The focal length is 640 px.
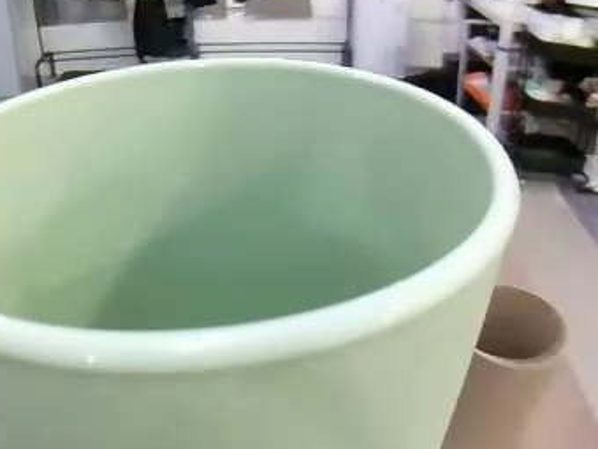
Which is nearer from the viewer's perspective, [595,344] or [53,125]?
[53,125]

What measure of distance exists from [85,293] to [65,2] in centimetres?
416.5

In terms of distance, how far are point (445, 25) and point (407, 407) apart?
4.33m

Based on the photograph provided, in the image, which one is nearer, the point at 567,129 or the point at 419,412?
the point at 419,412

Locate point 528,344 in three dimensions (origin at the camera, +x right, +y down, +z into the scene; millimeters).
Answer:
(168, 83, 434)

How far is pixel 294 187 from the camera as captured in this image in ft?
0.39

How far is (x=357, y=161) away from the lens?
109mm

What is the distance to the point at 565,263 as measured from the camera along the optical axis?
2311 millimetres

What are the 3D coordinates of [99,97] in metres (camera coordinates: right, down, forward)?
(-0.035, -0.023, 0.107)

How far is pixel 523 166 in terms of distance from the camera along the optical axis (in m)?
2.93

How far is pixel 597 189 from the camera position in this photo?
9.282ft

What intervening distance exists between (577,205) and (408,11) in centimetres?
177.8

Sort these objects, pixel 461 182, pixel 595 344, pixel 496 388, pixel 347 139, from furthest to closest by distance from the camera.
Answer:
pixel 595 344
pixel 496 388
pixel 347 139
pixel 461 182

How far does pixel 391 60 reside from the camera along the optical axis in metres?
3.93

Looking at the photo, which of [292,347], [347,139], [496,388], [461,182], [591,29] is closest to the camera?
[292,347]

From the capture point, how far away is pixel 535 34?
8.606 ft

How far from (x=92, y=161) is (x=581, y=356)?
204.1 cm

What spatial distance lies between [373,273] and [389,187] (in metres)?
0.02

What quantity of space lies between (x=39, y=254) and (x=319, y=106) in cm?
5.7

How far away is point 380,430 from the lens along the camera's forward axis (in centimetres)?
6.5

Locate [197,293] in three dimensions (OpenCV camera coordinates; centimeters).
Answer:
(-2.1, 1.4, 13.0)

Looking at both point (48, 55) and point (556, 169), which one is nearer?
point (556, 169)

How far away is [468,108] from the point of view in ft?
11.24
